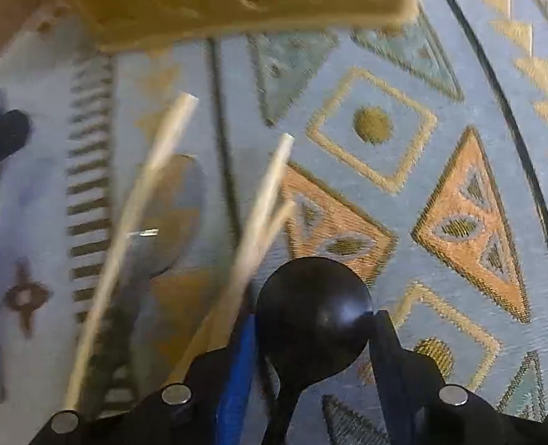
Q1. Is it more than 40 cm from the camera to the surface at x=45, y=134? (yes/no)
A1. No.

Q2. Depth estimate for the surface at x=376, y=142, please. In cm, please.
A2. Roughly 16.7 cm.

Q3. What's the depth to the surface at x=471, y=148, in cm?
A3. The depth is 15.8 cm.

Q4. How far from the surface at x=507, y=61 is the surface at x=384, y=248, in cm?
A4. Approximately 12.6 cm.

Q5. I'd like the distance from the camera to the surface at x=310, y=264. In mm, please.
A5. That's 128 mm.

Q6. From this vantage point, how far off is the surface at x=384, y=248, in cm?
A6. The camera is 15.6 cm from the surface at x=384, y=248.

